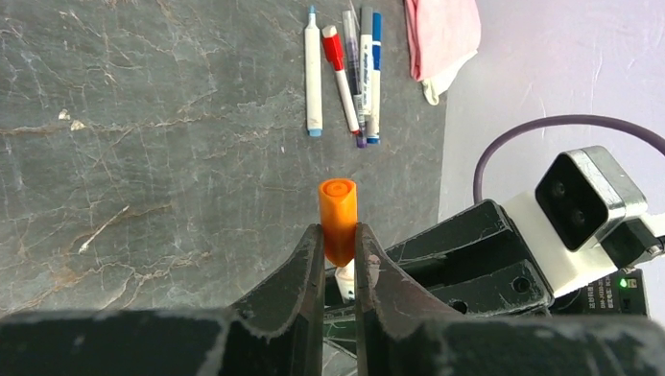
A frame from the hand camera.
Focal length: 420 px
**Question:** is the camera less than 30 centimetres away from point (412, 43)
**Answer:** no

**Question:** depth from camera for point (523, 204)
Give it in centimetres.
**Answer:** 23.4 centimetres

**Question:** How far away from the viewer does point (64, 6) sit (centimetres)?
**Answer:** 19.5 centimetres

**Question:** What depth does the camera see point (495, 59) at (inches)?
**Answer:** 29.4 inches

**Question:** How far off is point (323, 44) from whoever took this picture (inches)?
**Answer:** 15.1 inches

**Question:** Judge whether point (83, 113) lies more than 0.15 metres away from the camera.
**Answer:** yes

